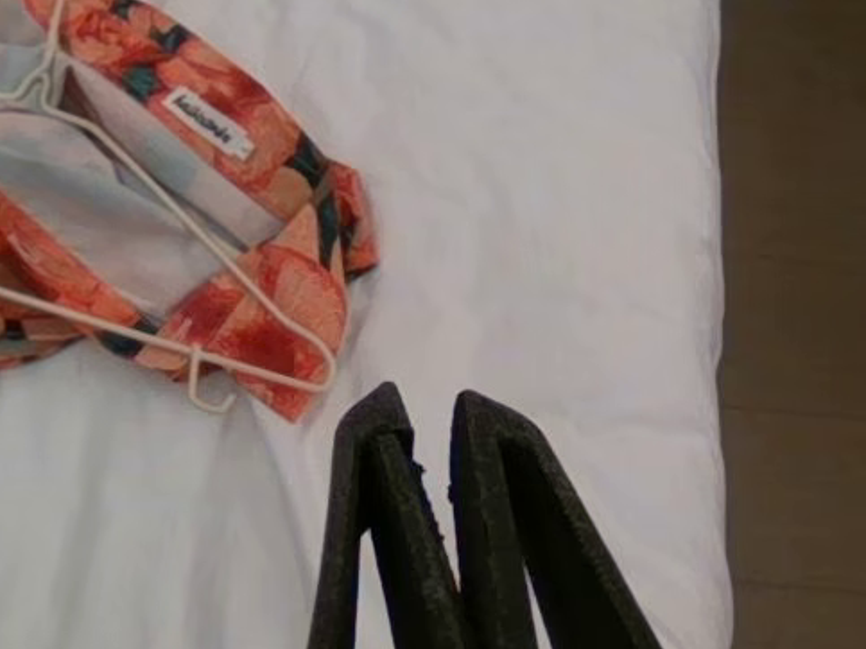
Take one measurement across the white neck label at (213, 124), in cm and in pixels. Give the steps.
Physical size ≈ 5.5 cm
Endpoints: (170, 93), (251, 153)
Size in pixels = sqrt((251 - 170)^2 + (153 - 93)^2) = 101 px
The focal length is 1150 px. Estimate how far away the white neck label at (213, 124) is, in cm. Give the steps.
Distance = focal length * physical size / size in pixels = 1150 * 5.5 / 101 = 62.6 cm
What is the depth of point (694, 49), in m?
0.695
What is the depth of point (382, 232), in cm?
61.8
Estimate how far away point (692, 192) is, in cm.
65.0
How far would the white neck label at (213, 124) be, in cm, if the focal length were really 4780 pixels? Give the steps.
Distance = focal length * physical size / size in pixels = 4780 * 5.5 / 101 = 260.3 cm
